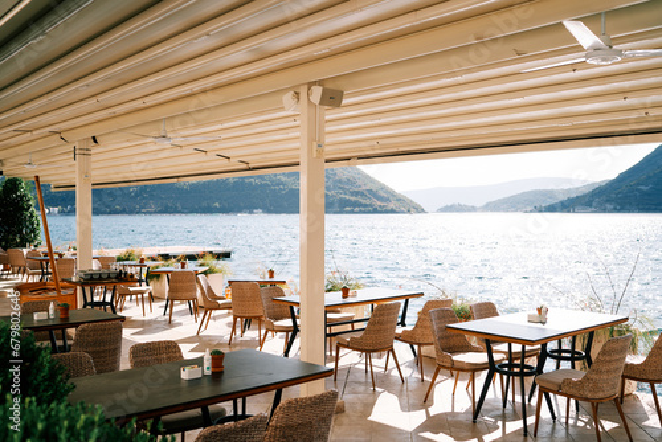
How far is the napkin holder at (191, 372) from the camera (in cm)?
350.7
